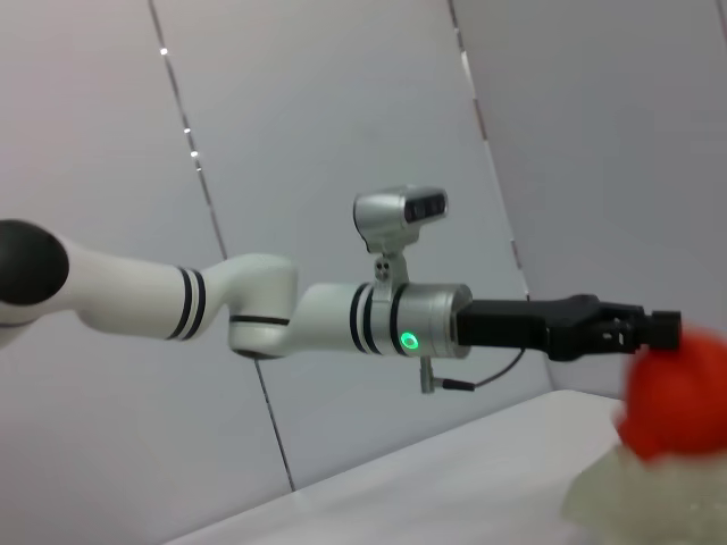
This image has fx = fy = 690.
Could you check which is nearer to the camera, the plate near (648, 494) or the point at (691, 514)? The point at (691, 514).
What distance separates the plate near (648, 494) from the point at (58, 303)? Roughly 471 mm.
Depth estimate for the orange near (676, 391), please. Roughly 442 mm.
Is the distance from the camera to the point at (542, 394) greater than the distance to the point at (58, 303)? Yes.
Camera-to-point at (525, 28) range? Roughly 847 mm.
Checking: how far is the point at (124, 411) from my camera right now? Roughly 826 mm.
What's the distance between the point at (99, 164) and the orange near (676, 391)? Roughly 671 mm.
what is distance of the point at (256, 149) to the camera Roughly 885 mm.
